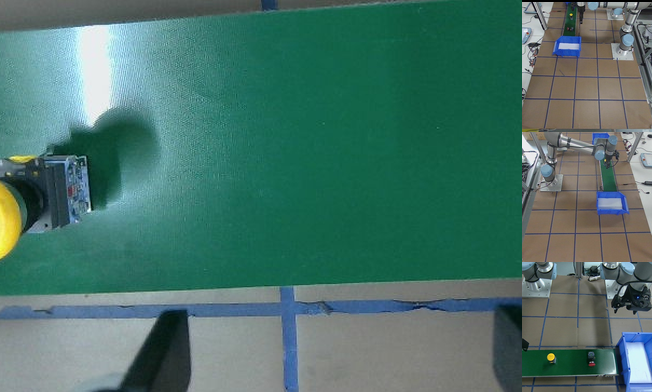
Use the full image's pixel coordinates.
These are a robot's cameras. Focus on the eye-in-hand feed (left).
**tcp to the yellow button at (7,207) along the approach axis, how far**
The yellow button at (7,207): 6.7cm.

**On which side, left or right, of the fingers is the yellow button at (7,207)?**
Hmm, left.

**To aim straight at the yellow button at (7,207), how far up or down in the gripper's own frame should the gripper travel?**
Nudge it 1.9cm up.

